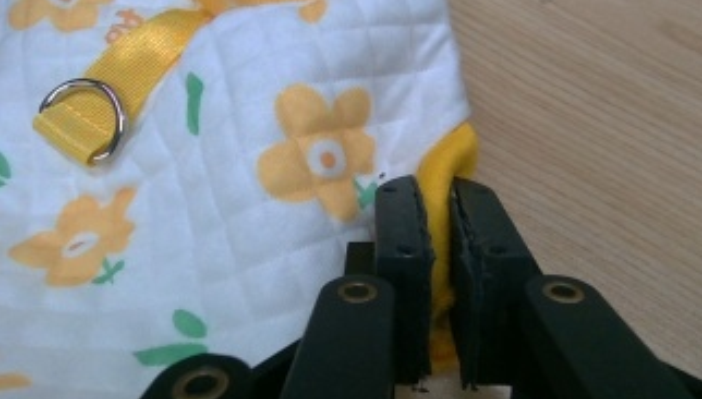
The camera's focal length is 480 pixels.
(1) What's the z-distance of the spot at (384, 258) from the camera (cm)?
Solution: About 7.2 cm.
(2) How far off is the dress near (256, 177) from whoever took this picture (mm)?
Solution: The depth is 101 mm.
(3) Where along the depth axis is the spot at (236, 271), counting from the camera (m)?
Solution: Looks like 0.101 m.
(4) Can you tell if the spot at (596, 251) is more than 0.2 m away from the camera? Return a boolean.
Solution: false
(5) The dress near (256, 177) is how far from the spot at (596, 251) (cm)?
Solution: Approximately 7.9 cm.
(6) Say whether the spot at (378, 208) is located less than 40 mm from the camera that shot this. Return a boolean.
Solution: false
